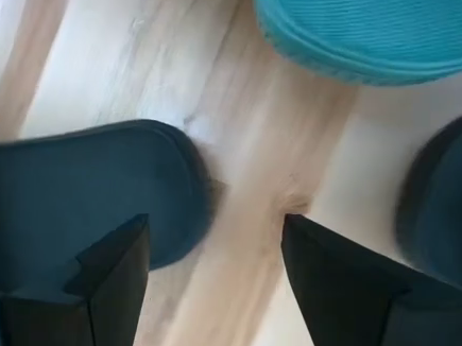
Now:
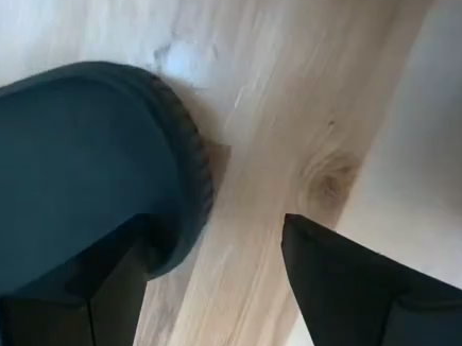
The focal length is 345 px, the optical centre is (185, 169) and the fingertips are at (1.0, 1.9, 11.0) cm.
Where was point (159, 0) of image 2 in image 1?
[190, 89]
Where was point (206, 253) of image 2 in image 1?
[204, 258]
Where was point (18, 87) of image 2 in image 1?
[99, 130]
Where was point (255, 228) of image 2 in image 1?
[239, 242]
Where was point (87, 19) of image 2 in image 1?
[142, 94]
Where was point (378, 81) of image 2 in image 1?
[321, 153]
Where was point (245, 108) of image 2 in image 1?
[238, 161]
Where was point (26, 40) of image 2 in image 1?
[99, 102]
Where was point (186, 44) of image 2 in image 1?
[204, 117]
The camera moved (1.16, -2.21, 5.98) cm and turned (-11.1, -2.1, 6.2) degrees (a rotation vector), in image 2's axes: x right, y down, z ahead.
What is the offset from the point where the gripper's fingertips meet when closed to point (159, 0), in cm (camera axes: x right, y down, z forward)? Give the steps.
In image 1: (190, 89)
Lens distortion: small
Without the rotation = (190, 89) rotated by (11.1, 2.1, -6.2) degrees = (190, 14)
Disparity in x = 190 - 159 = 31 px
Pixels from centre = 190 - 185 = 5 px
Depth = (focal length × move right - pixels from centre × move ahead) / disparity = (345 × 1.16 - 5 × 5.98) / 31 = (400.2 - 29.9) / 31 = 370.3 / 31 = 11.9 cm
Right of the camera = (x - centre x) × depth / focal length = (159 - 185) × 11.9 / 345 = -0.9 cm
Down from the camera = (y - centre y) × depth / focal length = (0 - 169) × 11.9 / 345 = -5.8 cm
Offset = (right, down, depth) - fingertips = (-0.9, -5.8, 11.9) - (1.0, 1.9, 11.0) = (-1.9, -7.7, 0.9) cm
Between the fingers? no
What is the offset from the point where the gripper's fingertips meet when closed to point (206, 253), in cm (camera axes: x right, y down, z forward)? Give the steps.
In image 1: (204, 258)
Lens distortion: small
Without the rotation = (204, 258) rotated by (11.1, 2.1, -6.2) degrees = (222, 186)
Disparity in y = 186 - 253 = -67 px
Pixels from centre = 186 - 169 = 17 px
Depth = (focal length × move down - pixels from centre × move ahead) / disparity = (345 × (-2.21) - 17 × 5.98) / (-67) = (-762.45 - 101.66) / (-67) = -864.11 / (-67) = 12.9 cm
Right of the camera = (x - centre x) × depth / focal length = (206 - 185) × 12.9 / 345 = 0.8 cm
Down from the camera = (y - centre y) × depth / focal length = (253 - 169) × 12.9 / 345 = 3.1 cm
Offset = (right, down, depth) - fingertips = (0.8, 3.1, 12.9) - (1.0, 1.9, 11.0) = (-0.2, 1.2, 1.9) cm
Between the fingers? no
